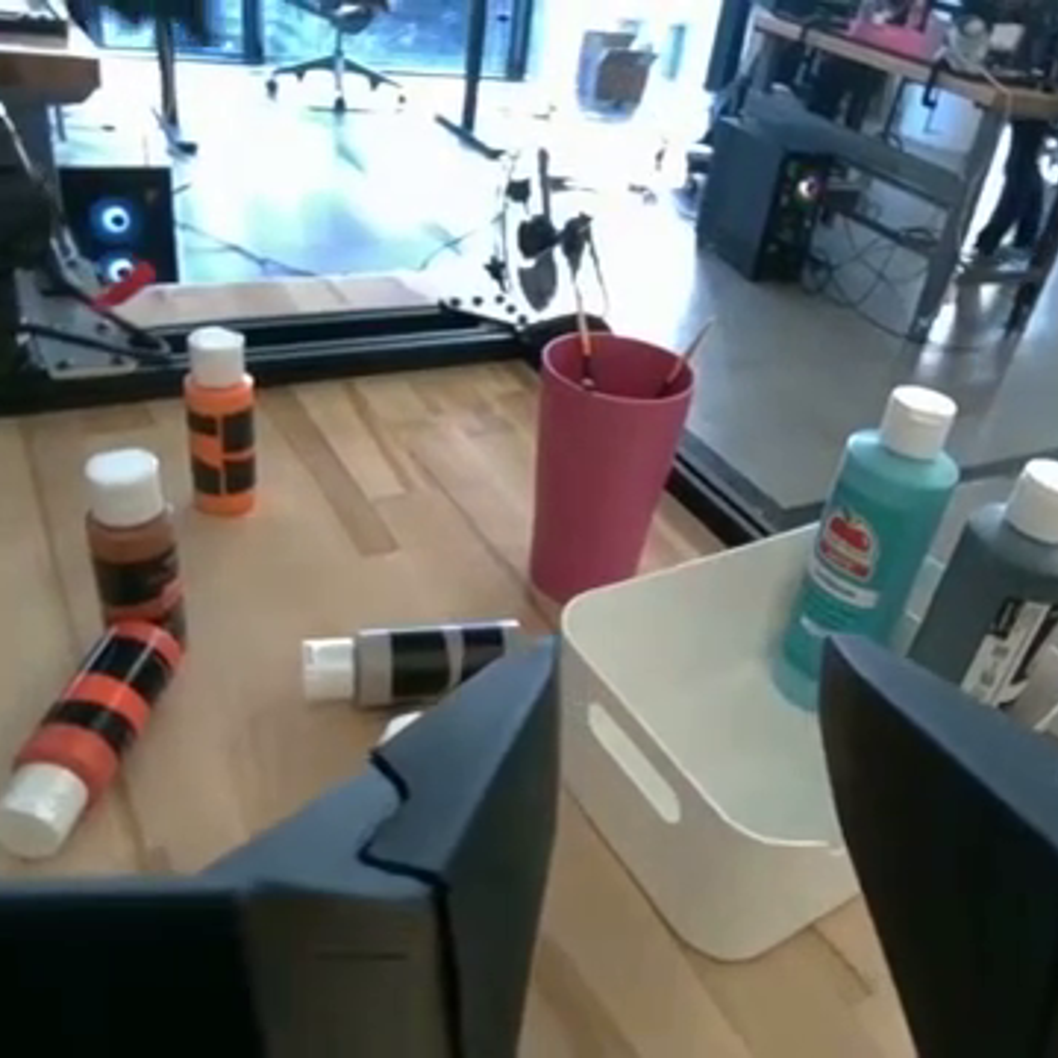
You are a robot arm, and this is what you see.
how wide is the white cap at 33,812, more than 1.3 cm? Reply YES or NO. YES
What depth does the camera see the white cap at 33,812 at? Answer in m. 0.328
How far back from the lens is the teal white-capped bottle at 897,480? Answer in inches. 15.8
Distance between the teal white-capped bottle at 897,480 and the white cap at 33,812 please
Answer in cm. 34.9
